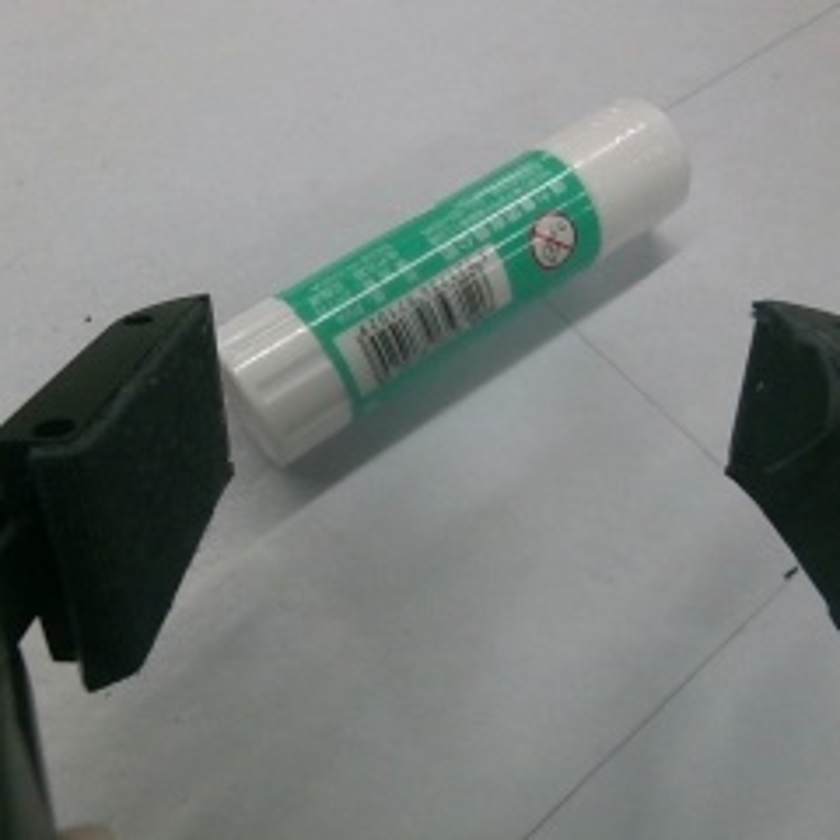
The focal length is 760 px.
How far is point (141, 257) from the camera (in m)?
0.16
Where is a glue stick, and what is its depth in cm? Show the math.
Position in the image: (323, 348)
Edge pixels: (420, 216), (488, 322)
Apparent size = √((488 − 420)² + (322 − 216)²) = 126 px
True size ≈ 2.2 cm
Depth = focal length × true size / apparent size = 760 × 2.2 / 126 = 13.3 cm
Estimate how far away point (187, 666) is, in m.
0.12
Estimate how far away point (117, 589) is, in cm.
7.8
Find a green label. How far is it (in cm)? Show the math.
Position in the image: (474, 257)
Edge pixels: (417, 219), (483, 322)
Apparent size = √((483 − 417)² + (322 − 219)²) = 122 px
True size ≈ 2.1 cm
Depth = focal length × true size / apparent size = 760 × 2.1 / 122 = 13.1 cm
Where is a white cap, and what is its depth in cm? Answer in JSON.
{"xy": [624, 148], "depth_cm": 14.2}
